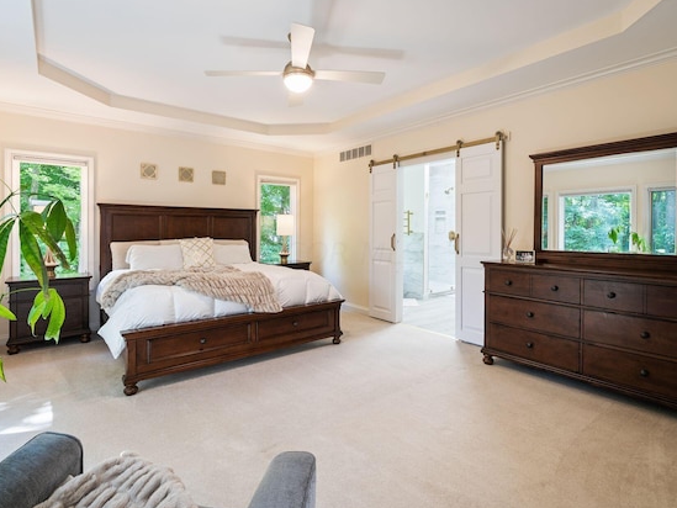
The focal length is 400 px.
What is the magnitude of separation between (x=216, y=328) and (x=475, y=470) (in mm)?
2314

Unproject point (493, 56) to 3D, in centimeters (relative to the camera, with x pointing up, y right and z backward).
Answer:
(170, 134, -339)

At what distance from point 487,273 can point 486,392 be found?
3.75 ft

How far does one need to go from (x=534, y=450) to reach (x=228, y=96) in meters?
4.25

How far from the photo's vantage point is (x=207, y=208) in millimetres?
5469

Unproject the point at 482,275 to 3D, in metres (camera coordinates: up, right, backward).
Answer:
(-0.23, 1.54, -4.24)

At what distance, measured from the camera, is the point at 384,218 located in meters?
5.40

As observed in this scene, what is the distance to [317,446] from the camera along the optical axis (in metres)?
2.30

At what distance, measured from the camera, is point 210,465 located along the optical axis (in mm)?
2126

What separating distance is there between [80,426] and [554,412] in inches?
123

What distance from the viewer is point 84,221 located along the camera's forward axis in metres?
4.71

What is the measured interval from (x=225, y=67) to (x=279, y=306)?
2.28 meters

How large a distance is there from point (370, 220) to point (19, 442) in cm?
431

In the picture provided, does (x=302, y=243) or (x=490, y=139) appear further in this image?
(x=302, y=243)

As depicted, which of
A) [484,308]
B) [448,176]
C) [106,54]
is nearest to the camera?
[106,54]

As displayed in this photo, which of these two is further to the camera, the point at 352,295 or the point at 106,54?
the point at 352,295

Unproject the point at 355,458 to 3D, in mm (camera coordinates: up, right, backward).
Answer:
(-1122, 96, -2190)

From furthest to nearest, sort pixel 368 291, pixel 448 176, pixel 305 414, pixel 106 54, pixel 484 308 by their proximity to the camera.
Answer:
pixel 448 176, pixel 368 291, pixel 484 308, pixel 106 54, pixel 305 414

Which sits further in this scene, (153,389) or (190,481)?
(153,389)

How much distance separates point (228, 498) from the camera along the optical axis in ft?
6.13

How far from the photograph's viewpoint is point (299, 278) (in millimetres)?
4138

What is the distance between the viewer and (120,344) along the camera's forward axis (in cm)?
308

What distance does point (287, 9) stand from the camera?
271 cm
